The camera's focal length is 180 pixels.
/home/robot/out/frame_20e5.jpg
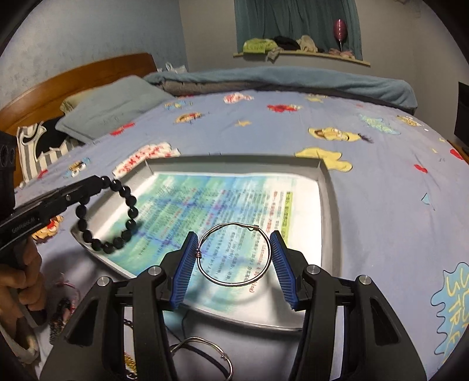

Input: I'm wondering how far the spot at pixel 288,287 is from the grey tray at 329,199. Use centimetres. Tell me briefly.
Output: 11.6 cm or so.
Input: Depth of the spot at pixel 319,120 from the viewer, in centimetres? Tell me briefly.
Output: I'd estimate 43.8 cm.
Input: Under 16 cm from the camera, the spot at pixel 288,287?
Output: yes
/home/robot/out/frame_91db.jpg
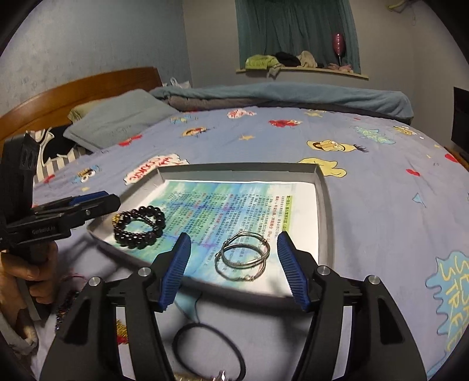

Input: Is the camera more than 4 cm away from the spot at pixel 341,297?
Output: yes
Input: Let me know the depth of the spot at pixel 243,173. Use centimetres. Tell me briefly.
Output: Somewhere near 28.0 cm.
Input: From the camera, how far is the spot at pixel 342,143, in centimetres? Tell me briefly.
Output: Depth: 39.7 cm.
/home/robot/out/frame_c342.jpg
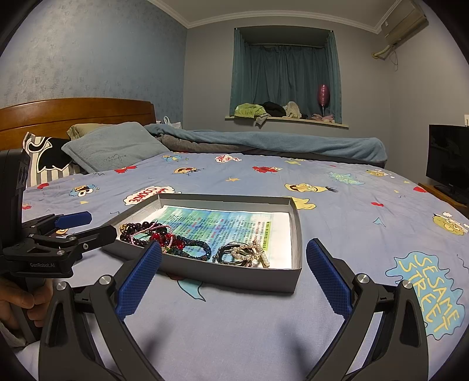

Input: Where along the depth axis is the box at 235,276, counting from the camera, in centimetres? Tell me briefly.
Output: Estimated at 16.6 cm.
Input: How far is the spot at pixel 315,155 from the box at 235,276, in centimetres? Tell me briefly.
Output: Roughly 104.6 cm.
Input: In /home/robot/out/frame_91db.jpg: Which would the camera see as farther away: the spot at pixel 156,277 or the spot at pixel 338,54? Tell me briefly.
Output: My answer is the spot at pixel 338,54.
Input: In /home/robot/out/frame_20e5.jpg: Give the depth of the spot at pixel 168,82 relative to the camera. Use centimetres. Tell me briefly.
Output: It's roughly 105.0 cm from the lens.
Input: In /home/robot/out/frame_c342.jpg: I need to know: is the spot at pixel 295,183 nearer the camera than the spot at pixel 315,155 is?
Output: yes
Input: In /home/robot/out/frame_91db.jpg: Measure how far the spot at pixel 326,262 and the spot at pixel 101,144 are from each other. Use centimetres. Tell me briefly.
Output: approx 90.9 cm
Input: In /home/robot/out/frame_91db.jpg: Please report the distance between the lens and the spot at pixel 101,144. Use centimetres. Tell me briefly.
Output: It's roughly 65.6 cm from the lens.
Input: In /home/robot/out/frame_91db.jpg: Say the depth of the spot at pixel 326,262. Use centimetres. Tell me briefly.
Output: It's roughly 12.1 cm from the lens.
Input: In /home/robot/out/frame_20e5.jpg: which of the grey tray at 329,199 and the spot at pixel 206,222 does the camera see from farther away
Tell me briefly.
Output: The spot at pixel 206,222 is more distant.
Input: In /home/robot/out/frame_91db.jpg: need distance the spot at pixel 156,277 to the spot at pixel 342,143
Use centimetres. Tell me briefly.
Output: That's roughly 48.9 cm.
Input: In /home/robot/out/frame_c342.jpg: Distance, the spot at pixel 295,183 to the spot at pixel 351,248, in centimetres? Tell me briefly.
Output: Roughly 36.2 cm in a straight line.
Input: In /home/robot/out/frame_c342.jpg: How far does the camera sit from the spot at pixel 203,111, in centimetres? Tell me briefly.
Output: Roughly 233.3 cm.
